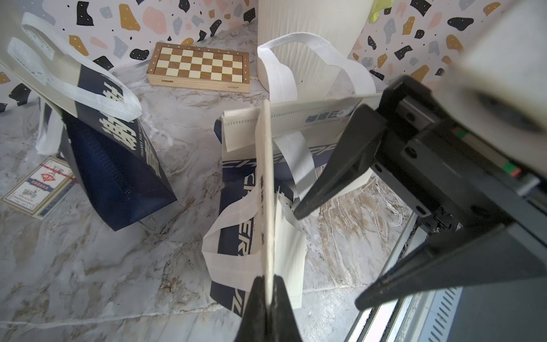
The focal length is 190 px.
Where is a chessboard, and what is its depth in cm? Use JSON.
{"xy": [183, 67], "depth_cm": 46.2}
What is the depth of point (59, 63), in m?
0.20
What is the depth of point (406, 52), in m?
0.57
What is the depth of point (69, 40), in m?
0.40
